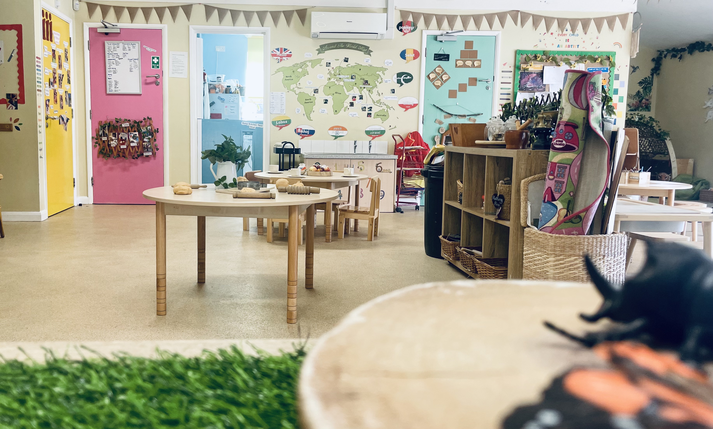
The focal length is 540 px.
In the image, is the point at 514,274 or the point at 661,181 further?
the point at 661,181

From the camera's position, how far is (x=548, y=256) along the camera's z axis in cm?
266

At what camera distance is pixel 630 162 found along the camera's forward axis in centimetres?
317

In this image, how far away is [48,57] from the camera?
19.4 feet

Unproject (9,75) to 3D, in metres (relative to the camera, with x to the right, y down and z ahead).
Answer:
(-3.53, -1.41, 5.54)

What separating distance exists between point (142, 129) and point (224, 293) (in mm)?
4603

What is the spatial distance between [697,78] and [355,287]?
863 centimetres

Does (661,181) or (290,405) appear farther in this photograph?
(661,181)

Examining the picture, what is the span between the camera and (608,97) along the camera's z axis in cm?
276

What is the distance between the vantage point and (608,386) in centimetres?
68

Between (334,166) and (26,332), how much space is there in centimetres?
456

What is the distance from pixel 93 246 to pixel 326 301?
2376 millimetres

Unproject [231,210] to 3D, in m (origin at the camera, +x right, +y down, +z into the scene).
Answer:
(-0.59, -0.02, 2.57)

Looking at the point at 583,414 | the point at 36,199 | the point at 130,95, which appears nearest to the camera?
the point at 583,414

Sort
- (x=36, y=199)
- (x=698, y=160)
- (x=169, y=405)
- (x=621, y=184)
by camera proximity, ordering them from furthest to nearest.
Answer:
(x=698, y=160), (x=36, y=199), (x=621, y=184), (x=169, y=405)

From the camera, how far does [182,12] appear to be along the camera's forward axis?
22.7 feet

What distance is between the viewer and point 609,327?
34.2 inches

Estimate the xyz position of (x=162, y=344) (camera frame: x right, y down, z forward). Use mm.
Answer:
(-561, 377, 1579)

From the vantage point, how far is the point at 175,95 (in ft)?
23.0

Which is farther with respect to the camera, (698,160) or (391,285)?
(698,160)

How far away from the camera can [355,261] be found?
13.4 ft

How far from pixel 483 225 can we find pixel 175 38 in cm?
512

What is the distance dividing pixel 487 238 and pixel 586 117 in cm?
119
